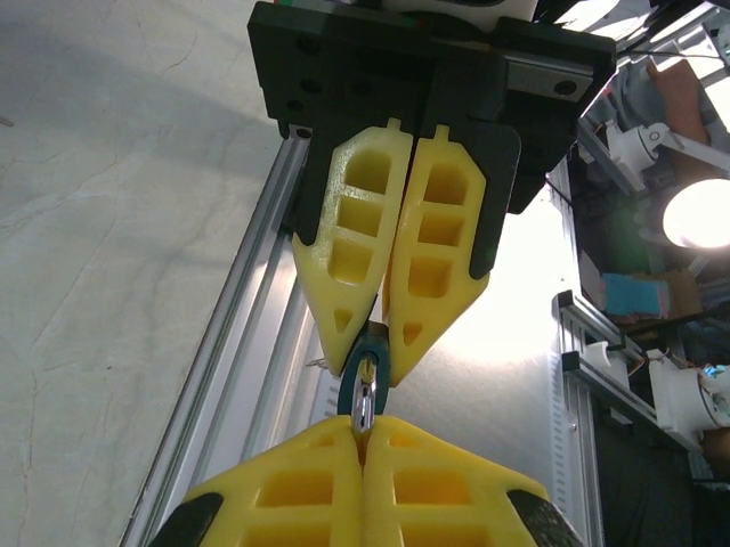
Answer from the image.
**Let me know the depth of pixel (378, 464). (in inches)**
2.8 inches.

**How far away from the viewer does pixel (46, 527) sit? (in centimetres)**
24.4 centimetres.

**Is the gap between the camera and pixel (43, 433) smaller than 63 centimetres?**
Yes.

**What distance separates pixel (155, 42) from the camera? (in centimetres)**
39.4 centimetres.

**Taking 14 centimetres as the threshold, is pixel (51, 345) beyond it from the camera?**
Yes.

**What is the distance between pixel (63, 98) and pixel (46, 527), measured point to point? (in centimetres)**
28.4 centimetres.

